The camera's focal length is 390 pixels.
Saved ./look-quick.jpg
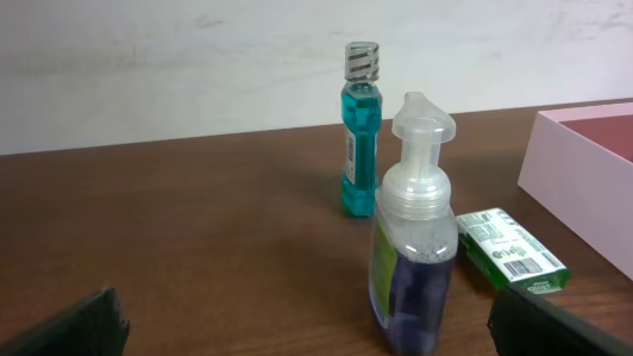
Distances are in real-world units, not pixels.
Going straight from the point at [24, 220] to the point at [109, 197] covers 90 millimeters.
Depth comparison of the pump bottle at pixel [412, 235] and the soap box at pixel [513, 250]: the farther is the soap box.
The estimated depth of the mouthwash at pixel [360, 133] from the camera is 367 millimeters.
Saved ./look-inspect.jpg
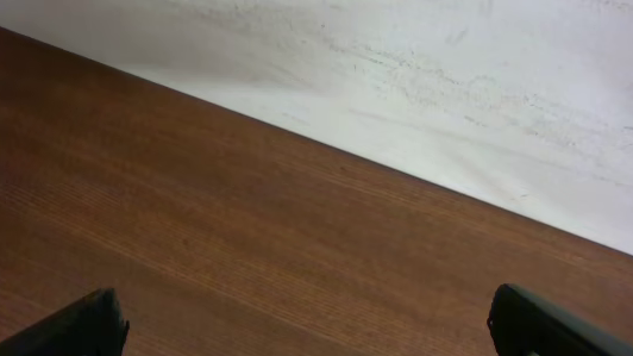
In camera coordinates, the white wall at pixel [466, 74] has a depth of 213 millimeters.
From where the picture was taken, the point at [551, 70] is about 192 millimeters away.
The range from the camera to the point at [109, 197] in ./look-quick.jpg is 472 millimeters.
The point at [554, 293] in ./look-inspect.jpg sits 317 millimeters from the camera.
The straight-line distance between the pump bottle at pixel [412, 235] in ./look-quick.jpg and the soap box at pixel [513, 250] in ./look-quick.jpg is 147 millimeters.
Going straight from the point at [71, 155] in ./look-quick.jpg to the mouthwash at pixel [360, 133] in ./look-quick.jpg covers 460 millimeters.
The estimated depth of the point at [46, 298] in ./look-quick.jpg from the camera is 334 millimeters.
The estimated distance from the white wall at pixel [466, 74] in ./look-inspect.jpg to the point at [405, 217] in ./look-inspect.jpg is 148 millimeters.
